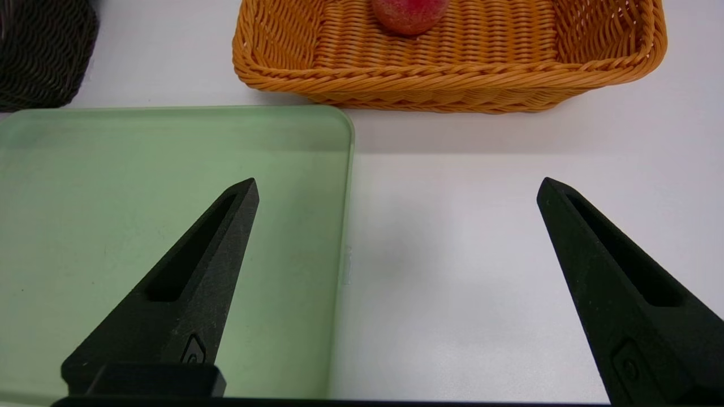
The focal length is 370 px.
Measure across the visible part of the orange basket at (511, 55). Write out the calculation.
Physical size ≈ 28.9 cm
Opposite edges: (233, 56), (663, 56)
Apparent size = 663 − 233 = 430 px
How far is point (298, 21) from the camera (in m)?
0.341
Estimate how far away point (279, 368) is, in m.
0.277
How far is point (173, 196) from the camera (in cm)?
33.9
